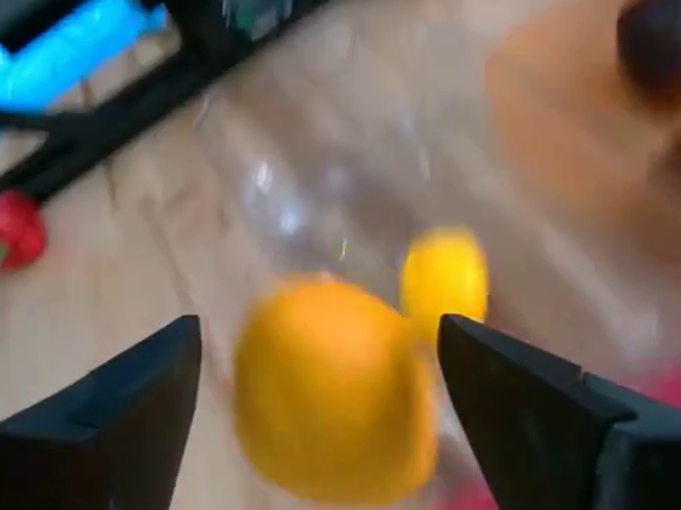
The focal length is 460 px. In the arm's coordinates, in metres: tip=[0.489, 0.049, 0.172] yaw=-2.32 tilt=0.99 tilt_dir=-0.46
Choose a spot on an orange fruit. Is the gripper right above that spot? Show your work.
Orange fruit: at (334, 390)
Spot straight below the gripper: (330, 336)
Gap right in the picture ≈ -0.001 m
Gap up in the picture ≈ -0.012 m
Picture right, in the arm's axes = (cos(yaw), sin(yaw)) = (cos(-2.32), sin(-2.32)) = (-0.681, -0.732)
Picture up, in the arm's axes = (-sin(yaw), cos(yaw)) = (0.732, -0.681)
Move = gap right * picture right + gap up * picture up = -0.001 * (-0.681, -0.732) + (-0.012) * (0.732, -0.681) = (-0.008, 0.009) m
Target = tip + move = (0.489, 0.049) + (-0.008, 0.009) = (0.481, 0.058) m
Distance to move = sqrt((-0.008)^2 + 0.009^2) = 0.012 m
Lined up (within 0.02 m)? 0.012 < 0.02, so yes
